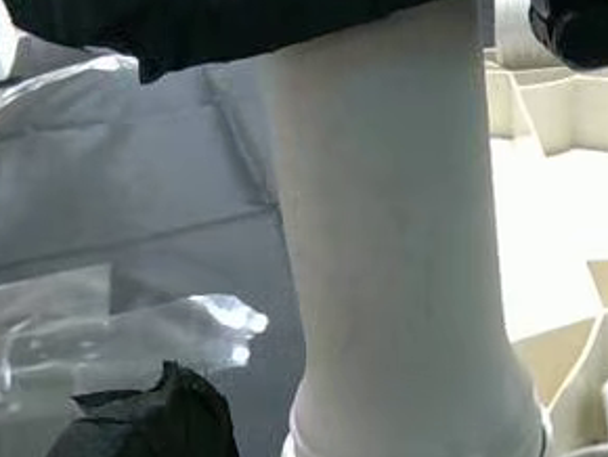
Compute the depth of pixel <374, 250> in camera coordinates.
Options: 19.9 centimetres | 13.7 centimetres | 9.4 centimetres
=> 13.7 centimetres
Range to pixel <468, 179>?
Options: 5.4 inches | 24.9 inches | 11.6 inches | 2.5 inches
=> 5.4 inches
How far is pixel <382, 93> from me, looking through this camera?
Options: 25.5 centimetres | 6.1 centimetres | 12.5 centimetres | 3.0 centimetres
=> 12.5 centimetres
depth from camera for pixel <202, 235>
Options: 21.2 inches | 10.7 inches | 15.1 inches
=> 15.1 inches
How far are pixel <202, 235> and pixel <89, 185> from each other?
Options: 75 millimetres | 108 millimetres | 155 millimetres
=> 108 millimetres
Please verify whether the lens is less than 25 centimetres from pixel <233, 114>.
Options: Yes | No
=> No
